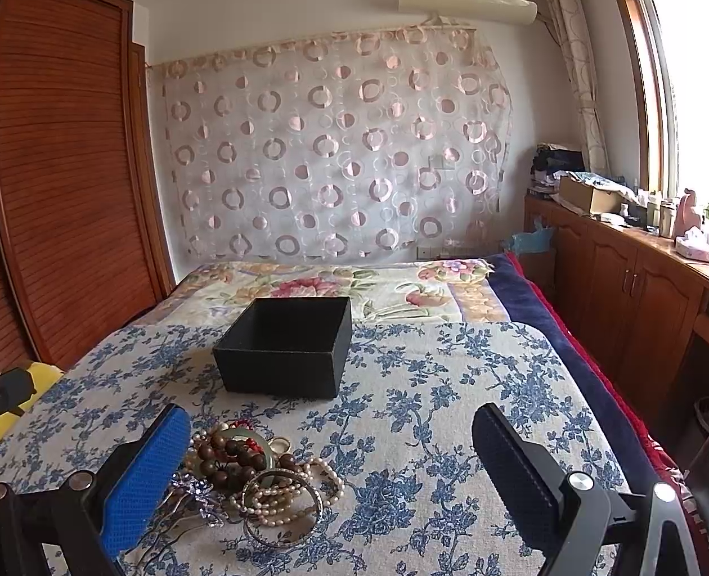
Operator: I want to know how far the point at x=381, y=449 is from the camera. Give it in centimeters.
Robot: Around 27.4 cm
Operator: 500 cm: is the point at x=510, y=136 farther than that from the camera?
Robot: No
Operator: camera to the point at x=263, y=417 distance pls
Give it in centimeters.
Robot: Around 31.8 cm
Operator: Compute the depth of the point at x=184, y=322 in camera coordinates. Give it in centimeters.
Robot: Around 106.6 cm
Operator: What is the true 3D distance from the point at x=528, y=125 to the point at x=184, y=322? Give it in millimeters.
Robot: Around 2268 mm
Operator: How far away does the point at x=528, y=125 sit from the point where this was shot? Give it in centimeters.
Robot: Around 190.8 cm
